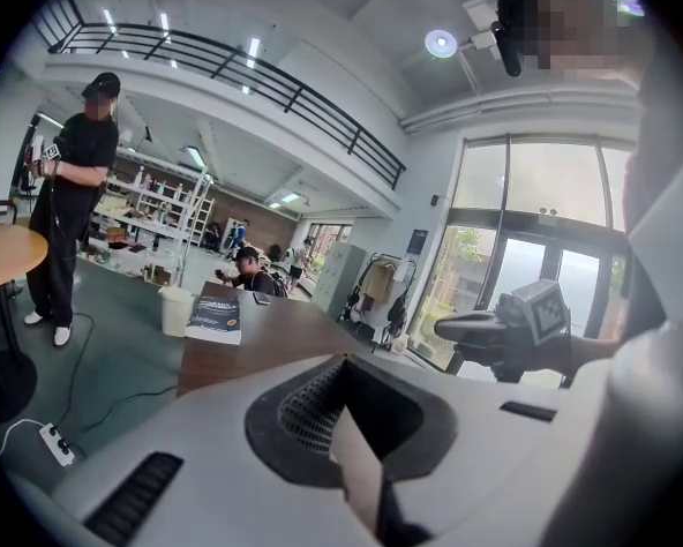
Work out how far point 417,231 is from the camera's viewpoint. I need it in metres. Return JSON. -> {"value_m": 3.00}
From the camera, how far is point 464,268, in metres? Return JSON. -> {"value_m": 2.50}
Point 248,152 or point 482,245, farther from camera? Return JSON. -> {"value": "point 248,152"}
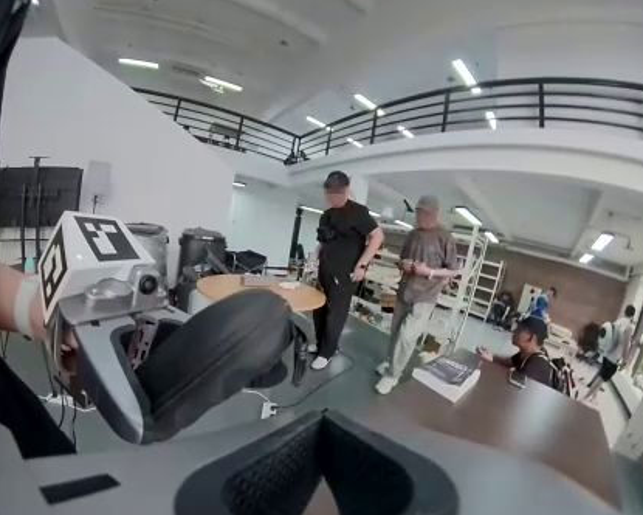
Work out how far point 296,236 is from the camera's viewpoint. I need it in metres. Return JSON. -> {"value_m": 7.19}
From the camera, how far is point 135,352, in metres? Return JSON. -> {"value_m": 0.18}
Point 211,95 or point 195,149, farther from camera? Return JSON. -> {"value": "point 211,95"}
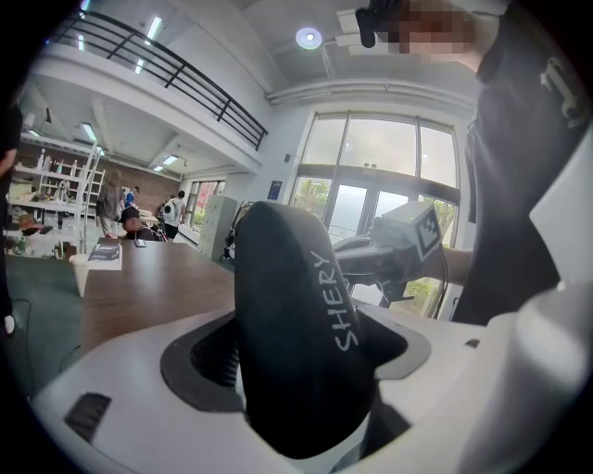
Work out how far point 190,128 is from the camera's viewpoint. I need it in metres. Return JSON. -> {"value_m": 1.72}
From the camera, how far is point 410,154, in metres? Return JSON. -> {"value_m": 2.17}
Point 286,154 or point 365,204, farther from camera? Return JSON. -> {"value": "point 286,154"}
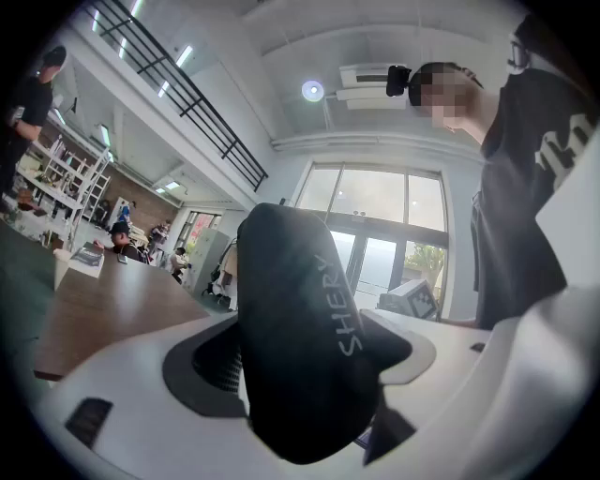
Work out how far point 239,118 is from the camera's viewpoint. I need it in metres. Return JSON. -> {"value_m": 2.75}
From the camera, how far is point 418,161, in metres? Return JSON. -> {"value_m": 2.56}
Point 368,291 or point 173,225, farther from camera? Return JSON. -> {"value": "point 173,225"}
